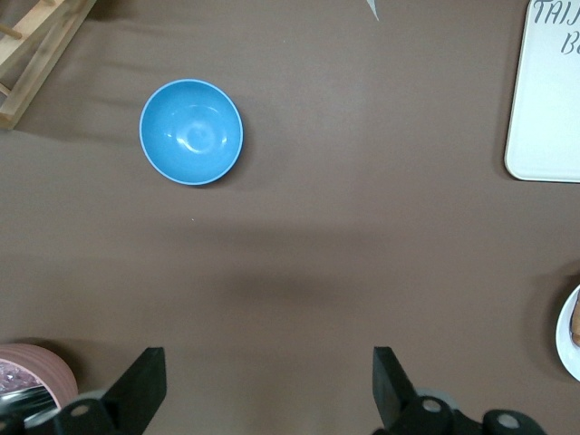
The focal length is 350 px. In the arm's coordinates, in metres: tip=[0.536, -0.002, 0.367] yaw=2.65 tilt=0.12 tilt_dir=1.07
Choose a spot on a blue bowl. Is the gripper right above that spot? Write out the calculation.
Blue bowl: at (190, 126)
Going straight down, the gripper lands at: (286, 210)
Offset right in the picture ≈ -0.131 m
Offset up in the picture ≈ 0.125 m
Picture right, in the arm's axes = (cos(yaw), sin(yaw)) = (cos(2.65), sin(2.65)) = (-0.882, 0.472)
Picture up, in the arm's axes = (-sin(yaw), cos(yaw)) = (-0.472, -0.882)
Move = offset right × picture right + offset up × picture up = -0.131 × (-0.882, 0.472) + 0.125 × (-0.472, -0.882) = (0.057, -0.172) m
Target = tip + move = (0.536, -0.002) + (0.057, -0.172) = (0.593, -0.174) m
Length of the move = √(0.057² + (-0.172)²) = 0.181 m
Lined up (within 0.02 m)? 0.181 ≥ 0.02, so no
